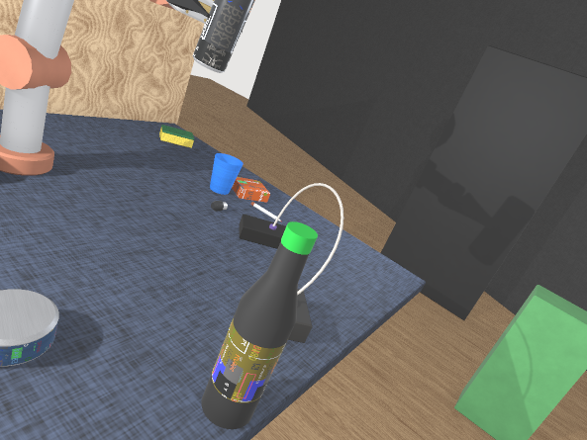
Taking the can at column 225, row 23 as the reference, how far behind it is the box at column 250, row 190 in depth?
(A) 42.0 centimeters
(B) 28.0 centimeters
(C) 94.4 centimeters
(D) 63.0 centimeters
A
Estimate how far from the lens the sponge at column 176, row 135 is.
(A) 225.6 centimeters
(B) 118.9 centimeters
B
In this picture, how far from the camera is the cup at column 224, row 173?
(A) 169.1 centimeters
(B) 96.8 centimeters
B
